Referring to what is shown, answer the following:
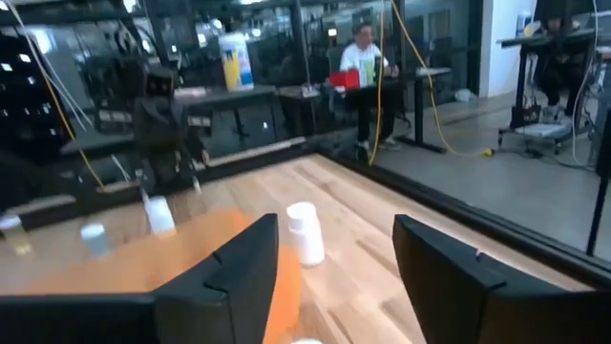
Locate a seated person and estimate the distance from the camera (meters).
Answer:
[363, 59], 2.998 meters

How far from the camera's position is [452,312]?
7.1 cm

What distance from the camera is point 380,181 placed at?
591mm

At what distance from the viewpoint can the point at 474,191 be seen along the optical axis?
2.479 meters

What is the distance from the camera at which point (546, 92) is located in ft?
10.539

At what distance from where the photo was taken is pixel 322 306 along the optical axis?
12.67 inches

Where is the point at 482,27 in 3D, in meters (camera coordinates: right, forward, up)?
(2.511, 4.539, 2.149)

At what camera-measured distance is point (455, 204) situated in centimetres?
44.9

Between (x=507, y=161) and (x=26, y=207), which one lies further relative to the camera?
(x=507, y=161)

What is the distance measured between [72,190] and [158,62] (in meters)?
0.320

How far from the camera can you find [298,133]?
3.372 m

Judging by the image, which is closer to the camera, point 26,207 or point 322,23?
point 26,207

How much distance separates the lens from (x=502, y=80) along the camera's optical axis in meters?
4.837

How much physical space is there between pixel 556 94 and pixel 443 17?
1922mm

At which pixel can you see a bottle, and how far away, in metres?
(305,232), 0.373 metres

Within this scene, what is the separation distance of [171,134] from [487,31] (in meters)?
5.319

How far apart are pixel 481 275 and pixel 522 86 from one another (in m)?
4.070

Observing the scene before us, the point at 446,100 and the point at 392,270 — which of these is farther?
the point at 446,100

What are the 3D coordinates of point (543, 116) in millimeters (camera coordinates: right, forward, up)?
(2516, 3347, 622)
